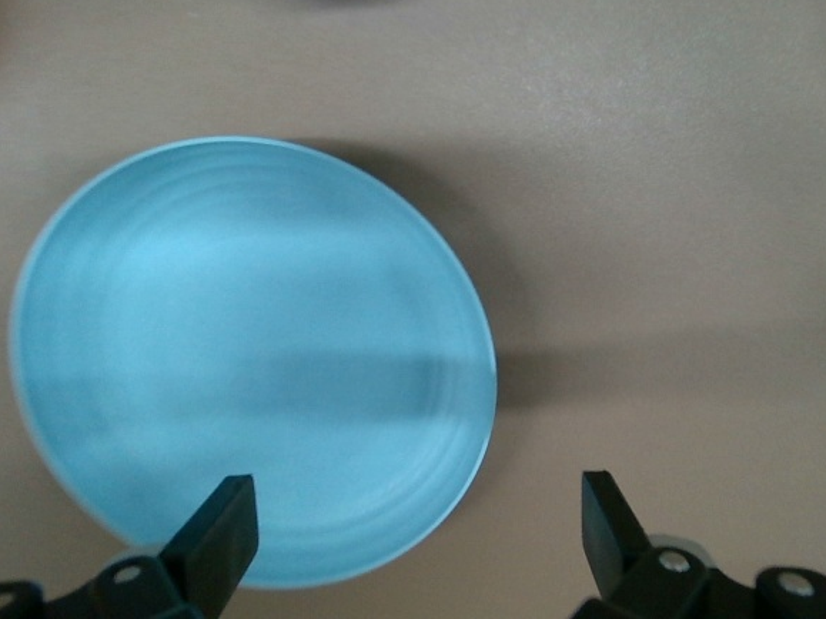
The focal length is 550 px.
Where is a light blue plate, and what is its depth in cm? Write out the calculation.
Pixel: (236, 305)
Opposite edges: (21, 276), (487, 439)
Apparent size = √((487 − 21)² + (439 − 276)²) = 494 px
Real size ≈ 20.3 cm
Depth = focal length × real size ÷ apparent size = 550 × 20.3 ÷ 494 = 22.6 cm
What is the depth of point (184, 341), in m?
0.246
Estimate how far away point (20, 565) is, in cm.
27.7
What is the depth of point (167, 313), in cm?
24.2
